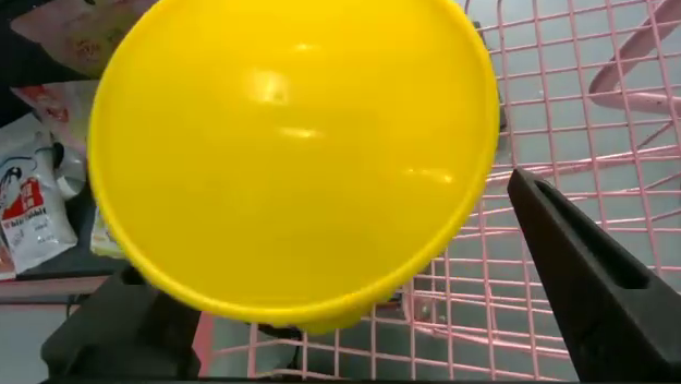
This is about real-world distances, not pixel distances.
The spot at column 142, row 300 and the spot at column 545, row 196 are 10.7 centimetres apart.
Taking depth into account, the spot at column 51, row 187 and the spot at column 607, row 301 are 64.9 centimetres apart.
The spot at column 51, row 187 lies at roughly 51.6 centimetres from the camera.
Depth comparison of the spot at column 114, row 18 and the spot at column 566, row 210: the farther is the spot at column 114, row 18.
